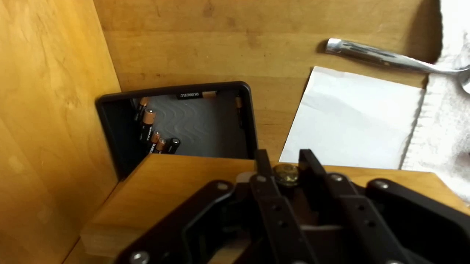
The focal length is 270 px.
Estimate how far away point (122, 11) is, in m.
0.291
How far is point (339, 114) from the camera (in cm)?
32.8
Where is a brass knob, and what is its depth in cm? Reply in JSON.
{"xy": [286, 175], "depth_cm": 15.3}
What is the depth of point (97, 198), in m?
0.306
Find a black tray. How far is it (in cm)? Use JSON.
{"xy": [172, 89], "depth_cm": 27.9}
